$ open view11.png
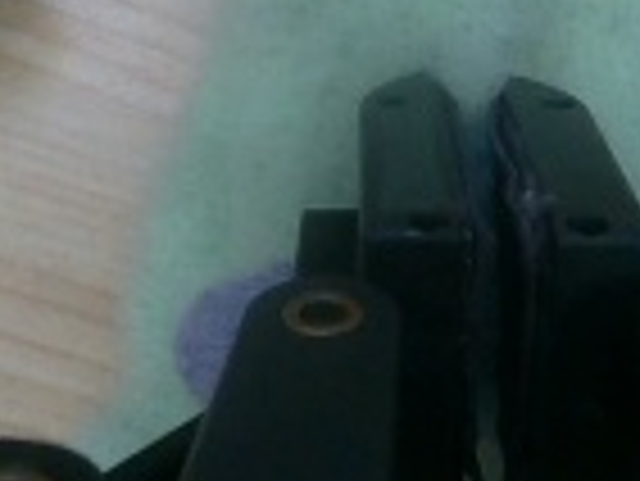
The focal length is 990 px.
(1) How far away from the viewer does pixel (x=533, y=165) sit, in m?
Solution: 0.075
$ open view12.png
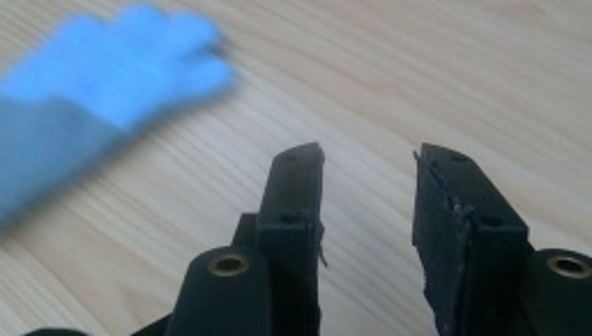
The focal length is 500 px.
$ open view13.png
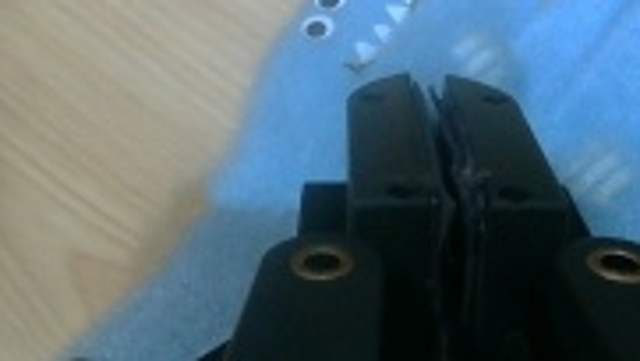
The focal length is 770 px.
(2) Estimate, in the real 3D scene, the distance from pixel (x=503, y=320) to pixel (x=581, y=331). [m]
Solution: 0.015
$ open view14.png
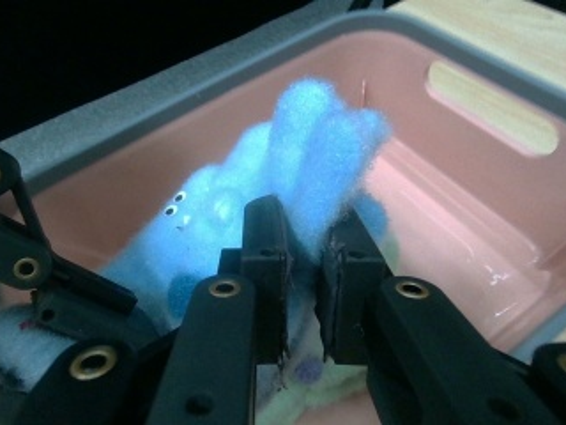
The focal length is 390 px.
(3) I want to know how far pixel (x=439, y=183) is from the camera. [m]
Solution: 0.267
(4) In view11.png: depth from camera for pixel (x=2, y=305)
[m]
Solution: 0.117
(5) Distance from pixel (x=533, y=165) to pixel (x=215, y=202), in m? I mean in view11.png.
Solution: 0.035
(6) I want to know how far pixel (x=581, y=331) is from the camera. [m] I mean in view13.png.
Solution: 0.066
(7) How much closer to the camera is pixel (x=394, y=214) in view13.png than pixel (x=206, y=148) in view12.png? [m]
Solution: 0.125
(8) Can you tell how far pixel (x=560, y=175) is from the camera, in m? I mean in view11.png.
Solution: 0.074
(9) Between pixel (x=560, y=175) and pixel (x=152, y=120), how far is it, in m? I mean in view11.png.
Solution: 0.065
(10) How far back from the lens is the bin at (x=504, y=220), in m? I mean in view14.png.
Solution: 0.245
